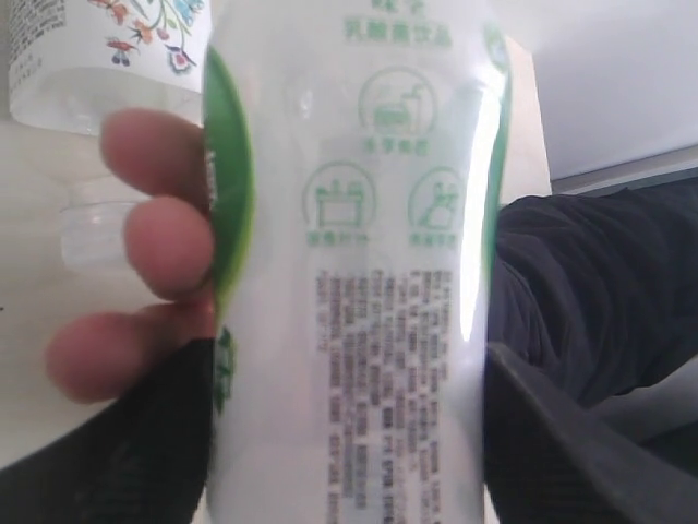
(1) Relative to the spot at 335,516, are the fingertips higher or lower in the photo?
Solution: higher
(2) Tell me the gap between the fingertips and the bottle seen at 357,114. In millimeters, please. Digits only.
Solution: 62
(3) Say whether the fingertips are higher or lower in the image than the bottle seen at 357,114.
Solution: lower
